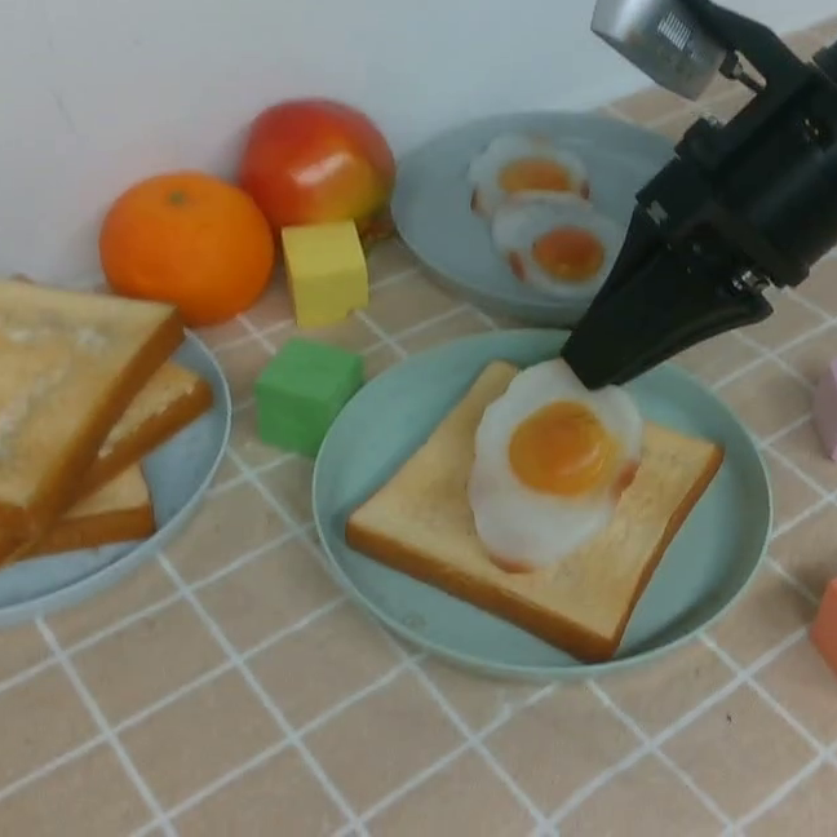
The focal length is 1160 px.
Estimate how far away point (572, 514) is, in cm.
44.6
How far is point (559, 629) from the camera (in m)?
0.424
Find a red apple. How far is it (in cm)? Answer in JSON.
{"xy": [315, 173], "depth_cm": 57.5}
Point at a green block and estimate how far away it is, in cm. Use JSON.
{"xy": [309, 380], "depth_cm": 50.1}
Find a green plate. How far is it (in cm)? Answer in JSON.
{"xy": [407, 399], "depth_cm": 53.1}
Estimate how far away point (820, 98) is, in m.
0.389
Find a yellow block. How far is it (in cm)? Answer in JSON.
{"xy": [327, 270], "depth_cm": 56.1}
